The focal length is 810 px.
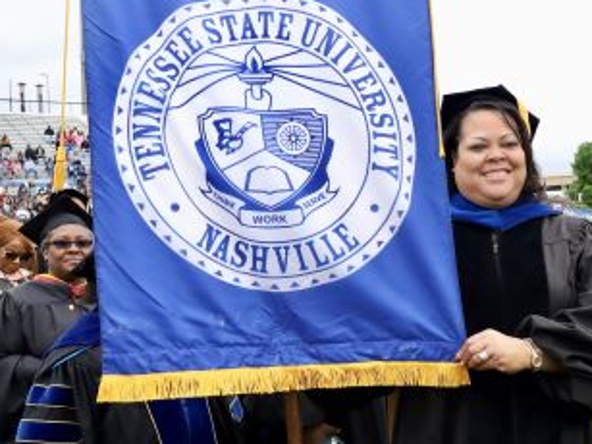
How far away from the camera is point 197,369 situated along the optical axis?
1958 millimetres

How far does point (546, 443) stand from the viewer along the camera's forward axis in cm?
194

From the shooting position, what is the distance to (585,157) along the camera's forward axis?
69684mm

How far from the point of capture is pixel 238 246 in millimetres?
1930

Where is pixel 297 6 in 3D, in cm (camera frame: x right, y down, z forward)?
(1, -51, 192)

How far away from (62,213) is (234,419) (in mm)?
1263

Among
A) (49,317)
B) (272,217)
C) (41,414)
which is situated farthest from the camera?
(49,317)

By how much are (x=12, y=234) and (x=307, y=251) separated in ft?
11.6

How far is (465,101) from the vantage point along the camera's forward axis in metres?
2.13

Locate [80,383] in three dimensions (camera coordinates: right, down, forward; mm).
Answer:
(-619, 467, 2440)

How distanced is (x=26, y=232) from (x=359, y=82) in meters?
2.15

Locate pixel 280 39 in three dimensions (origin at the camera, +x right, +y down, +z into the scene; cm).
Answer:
(-3, -43, 192)

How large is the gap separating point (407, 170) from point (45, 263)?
2.07 m

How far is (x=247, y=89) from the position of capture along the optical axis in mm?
1934

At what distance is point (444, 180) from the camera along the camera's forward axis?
1.92m

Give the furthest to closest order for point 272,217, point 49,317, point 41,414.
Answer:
point 49,317, point 41,414, point 272,217

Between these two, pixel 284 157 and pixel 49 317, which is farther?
pixel 49 317

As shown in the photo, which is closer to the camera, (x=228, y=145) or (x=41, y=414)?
(x=228, y=145)

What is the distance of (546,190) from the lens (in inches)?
87.3

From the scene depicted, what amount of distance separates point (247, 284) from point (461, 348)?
0.53 metres

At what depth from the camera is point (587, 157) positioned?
69.5 metres

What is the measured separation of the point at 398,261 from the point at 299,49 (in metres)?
0.55
